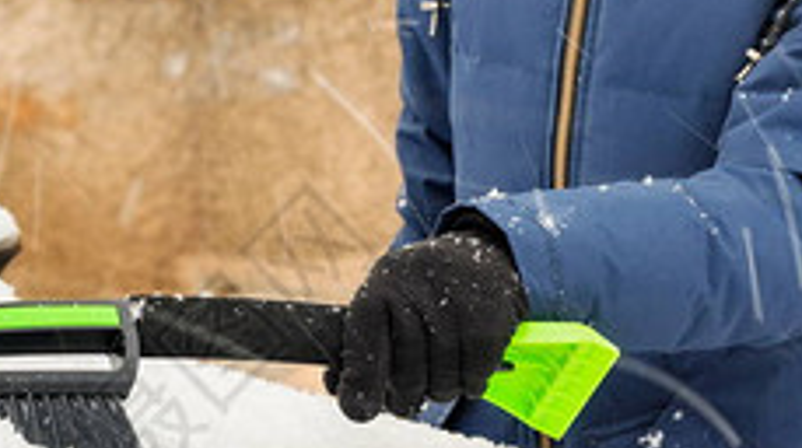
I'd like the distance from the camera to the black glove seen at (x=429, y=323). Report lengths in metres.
1.25
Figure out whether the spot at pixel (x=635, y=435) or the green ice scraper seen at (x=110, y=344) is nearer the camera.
green ice scraper seen at (x=110, y=344)
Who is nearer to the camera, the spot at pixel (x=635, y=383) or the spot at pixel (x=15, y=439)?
spot at pixel (x=15, y=439)
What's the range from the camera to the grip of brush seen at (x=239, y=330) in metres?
1.29
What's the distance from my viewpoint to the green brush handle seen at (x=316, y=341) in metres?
1.29
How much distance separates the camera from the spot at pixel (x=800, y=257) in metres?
1.38
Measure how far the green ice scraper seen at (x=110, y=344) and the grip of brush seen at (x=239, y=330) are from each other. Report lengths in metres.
0.08
